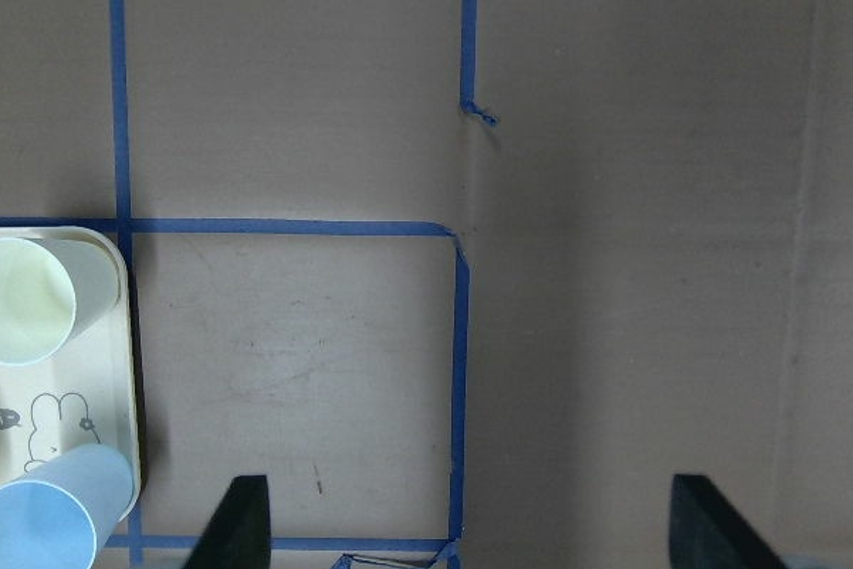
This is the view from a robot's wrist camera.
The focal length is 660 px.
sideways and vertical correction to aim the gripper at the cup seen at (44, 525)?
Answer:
27.9 cm to the left, 16.5 cm down.
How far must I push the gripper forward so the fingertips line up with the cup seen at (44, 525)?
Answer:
About 27.7 cm.
